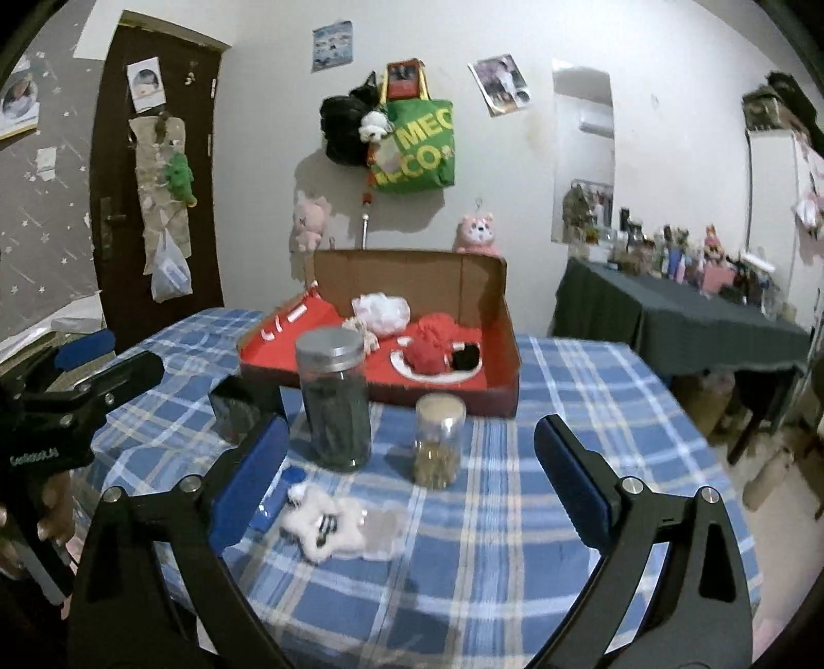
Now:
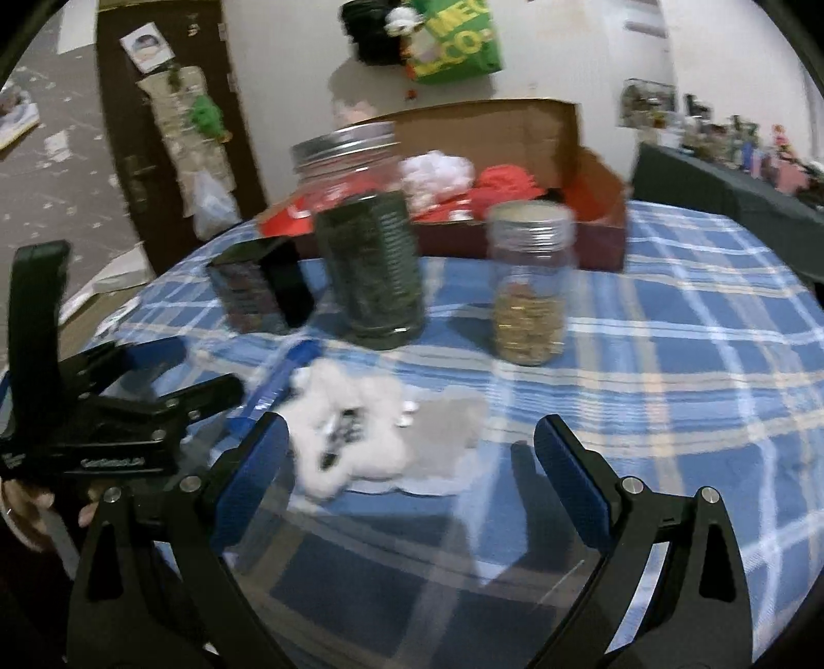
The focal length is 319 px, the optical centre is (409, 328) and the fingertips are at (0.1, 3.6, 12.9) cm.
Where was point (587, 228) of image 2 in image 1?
[487, 394]
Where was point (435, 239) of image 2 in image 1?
[378, 393]
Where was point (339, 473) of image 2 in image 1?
[327, 549]
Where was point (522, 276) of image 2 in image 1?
[434, 437]
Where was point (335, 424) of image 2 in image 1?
[322, 522]
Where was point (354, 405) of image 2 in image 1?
[333, 513]
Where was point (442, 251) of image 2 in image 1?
[382, 399]
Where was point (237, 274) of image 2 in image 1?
[238, 407]
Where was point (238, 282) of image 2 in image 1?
[237, 412]
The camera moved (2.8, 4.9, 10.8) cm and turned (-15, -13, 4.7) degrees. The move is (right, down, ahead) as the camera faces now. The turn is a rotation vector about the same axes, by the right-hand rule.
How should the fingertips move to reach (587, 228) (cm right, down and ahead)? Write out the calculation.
Same point in image 1: (487, 394)
Lens distortion: too large to triangulate
Depth by eye ≈ 19.7 cm
Right of the camera ≈ 13.0 cm
Down from the camera ≈ -7.2 cm
Offset = (right, down, depth) - fingertips = (13.0, -7.2, 19.7) - (0.1, 3.6, 12.9) = (12.9, -10.8, 6.8) cm
Is that point where the fingertips would close? no
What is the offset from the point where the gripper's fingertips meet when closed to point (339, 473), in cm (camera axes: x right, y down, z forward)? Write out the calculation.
Same point in image 1: (327, 549)
Lens distortion: too large to triangulate
Depth by eye ≈ 11.4 cm
Right of the camera ≈ -2.7 cm
Down from the camera ≈ 5.7 cm
Offset = (right, down, depth) - fingertips = (-2.7, 5.7, 11.4) - (0.1, 3.6, 12.9) = (-2.8, 2.1, -1.5) cm
Is that point where the fingertips would close? maybe
